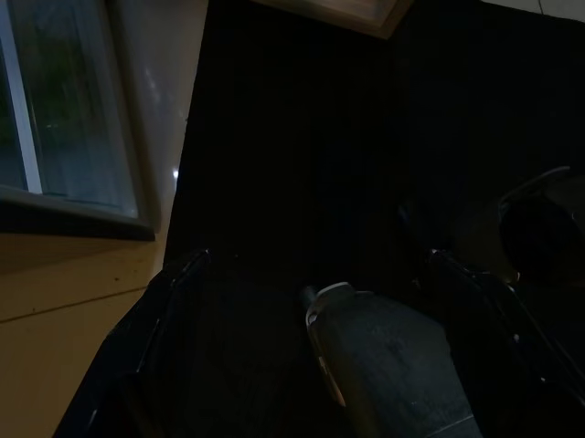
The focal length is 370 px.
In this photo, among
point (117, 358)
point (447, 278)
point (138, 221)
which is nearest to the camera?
point (117, 358)

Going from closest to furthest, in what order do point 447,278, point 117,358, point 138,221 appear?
1. point 117,358
2. point 447,278
3. point 138,221

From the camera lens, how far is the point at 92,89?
59.0 cm

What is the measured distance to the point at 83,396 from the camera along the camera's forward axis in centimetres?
6.1

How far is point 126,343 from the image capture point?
6.8 centimetres

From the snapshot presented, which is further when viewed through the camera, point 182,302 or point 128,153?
point 128,153

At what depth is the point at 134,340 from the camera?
69 millimetres

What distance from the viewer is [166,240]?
0.689 metres

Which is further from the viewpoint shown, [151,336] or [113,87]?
[113,87]

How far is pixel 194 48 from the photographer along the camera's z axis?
756 millimetres

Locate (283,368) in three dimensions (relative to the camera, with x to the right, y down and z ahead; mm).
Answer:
(-21, 270, 671)

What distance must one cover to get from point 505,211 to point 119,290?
24.42 inches

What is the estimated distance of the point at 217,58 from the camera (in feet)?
2.479

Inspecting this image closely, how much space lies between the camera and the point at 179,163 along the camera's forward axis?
0.716 meters

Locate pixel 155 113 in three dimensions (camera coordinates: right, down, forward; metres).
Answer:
(-0.273, -0.207, 0.727)

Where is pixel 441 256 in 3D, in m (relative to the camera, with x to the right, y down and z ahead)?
(0.041, 0.011, 0.103)

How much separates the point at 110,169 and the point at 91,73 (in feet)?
0.541

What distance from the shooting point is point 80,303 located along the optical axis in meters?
0.658

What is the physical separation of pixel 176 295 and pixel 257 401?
0.655m

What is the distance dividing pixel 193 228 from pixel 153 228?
0.235 feet

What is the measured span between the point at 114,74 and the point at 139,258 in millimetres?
336

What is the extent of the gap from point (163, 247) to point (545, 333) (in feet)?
2.243
